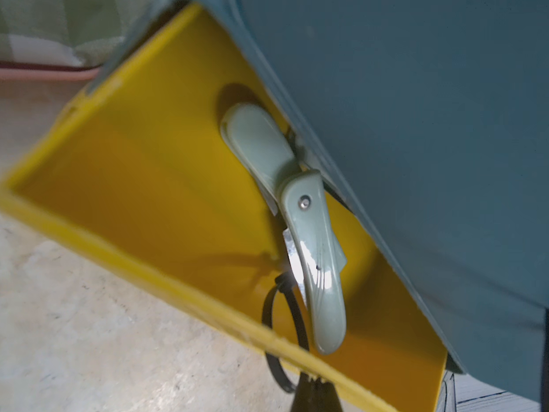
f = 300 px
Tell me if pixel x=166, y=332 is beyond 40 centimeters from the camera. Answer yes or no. No
